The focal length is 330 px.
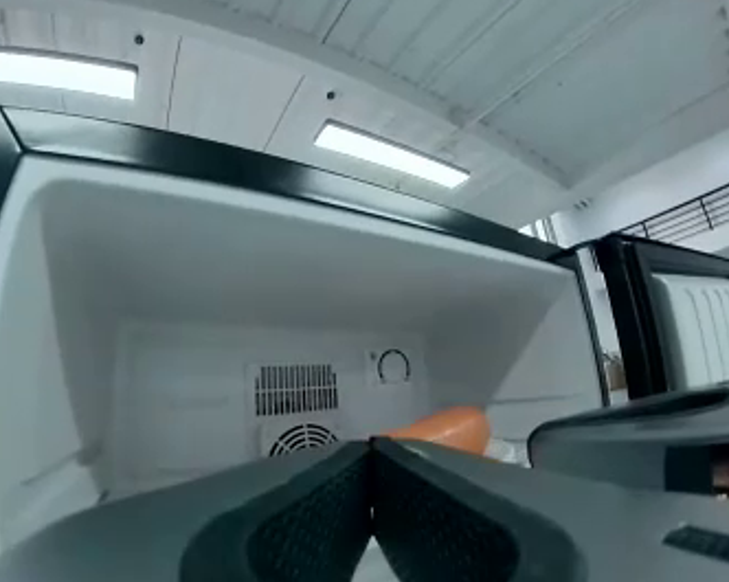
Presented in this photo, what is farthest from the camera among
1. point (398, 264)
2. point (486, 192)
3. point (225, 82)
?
point (486, 192)

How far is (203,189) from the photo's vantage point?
11.6 centimetres

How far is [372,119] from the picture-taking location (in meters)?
2.04

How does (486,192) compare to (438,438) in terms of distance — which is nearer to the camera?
(438,438)

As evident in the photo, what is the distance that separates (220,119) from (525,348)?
2.23 m

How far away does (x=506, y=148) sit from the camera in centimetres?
218.7

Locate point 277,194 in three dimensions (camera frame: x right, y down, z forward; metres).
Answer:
(-0.036, -0.040, 0.133)

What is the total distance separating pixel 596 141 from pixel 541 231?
4.56m

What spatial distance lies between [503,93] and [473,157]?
66.2 cm

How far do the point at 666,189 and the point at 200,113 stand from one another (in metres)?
6.06

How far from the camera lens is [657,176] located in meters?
4.05

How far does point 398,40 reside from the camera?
1.48 metres

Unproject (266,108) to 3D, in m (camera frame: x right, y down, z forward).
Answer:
(-0.606, -1.130, 1.853)

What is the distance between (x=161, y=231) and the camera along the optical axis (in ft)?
0.42

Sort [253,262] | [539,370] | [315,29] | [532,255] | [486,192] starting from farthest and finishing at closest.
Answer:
[486,192], [315,29], [539,370], [532,255], [253,262]

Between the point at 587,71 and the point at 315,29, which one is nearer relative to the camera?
the point at 315,29

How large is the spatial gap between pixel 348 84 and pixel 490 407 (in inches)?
67.08

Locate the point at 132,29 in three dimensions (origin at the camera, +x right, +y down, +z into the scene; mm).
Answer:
(-1121, -1261, 1148)

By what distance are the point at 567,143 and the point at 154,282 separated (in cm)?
304.9

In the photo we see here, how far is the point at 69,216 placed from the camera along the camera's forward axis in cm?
10.1

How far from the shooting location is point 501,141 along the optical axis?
2.18 metres

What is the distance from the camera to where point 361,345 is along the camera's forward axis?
0.37 metres

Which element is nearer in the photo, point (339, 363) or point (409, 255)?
point (409, 255)
